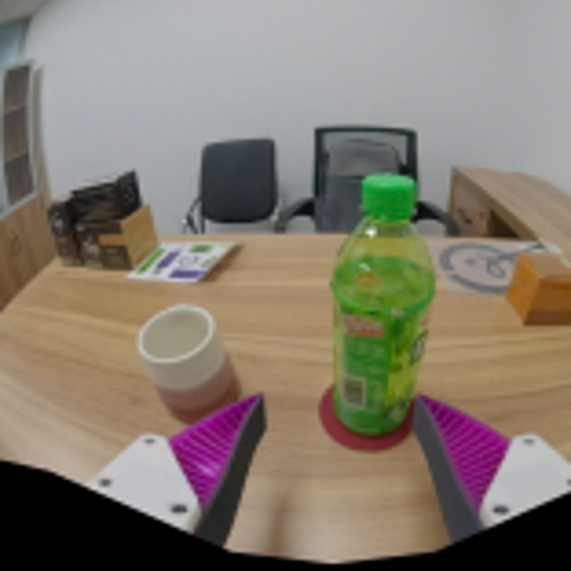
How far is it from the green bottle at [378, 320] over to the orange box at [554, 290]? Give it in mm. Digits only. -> 301
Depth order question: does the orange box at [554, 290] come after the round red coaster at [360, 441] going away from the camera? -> Yep.
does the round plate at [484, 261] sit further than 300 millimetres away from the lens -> Yep.
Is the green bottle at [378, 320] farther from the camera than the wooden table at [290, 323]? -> Nope.
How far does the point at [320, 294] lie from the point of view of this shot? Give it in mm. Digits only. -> 431
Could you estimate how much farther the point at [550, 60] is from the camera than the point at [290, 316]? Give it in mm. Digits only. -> 322
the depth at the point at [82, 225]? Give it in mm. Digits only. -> 513
